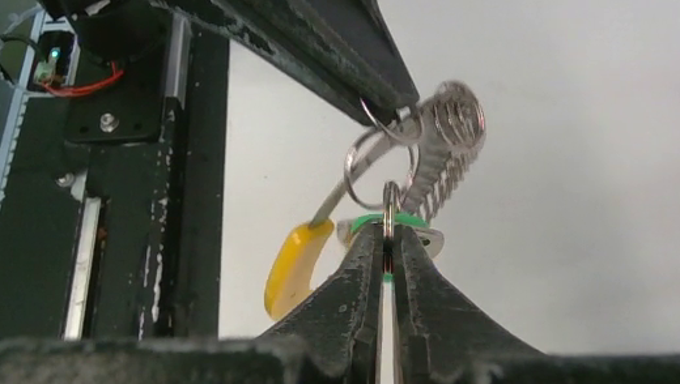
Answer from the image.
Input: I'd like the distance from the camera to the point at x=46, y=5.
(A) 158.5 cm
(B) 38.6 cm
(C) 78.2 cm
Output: (B) 38.6 cm
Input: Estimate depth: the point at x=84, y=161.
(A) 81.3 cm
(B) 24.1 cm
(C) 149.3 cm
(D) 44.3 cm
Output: (D) 44.3 cm
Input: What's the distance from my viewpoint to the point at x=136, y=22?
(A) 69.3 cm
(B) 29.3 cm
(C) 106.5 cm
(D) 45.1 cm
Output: (D) 45.1 cm
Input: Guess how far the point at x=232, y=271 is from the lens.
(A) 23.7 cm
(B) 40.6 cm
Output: (B) 40.6 cm
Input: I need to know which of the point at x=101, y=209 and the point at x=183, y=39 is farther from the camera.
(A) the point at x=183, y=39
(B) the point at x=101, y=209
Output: (A) the point at x=183, y=39
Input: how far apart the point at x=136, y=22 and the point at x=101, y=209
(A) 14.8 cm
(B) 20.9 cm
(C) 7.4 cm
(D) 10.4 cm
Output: (A) 14.8 cm
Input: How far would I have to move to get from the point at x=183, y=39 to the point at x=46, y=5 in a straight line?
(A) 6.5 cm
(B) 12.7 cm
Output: (B) 12.7 cm
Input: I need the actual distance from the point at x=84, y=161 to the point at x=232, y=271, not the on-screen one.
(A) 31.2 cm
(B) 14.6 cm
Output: (B) 14.6 cm
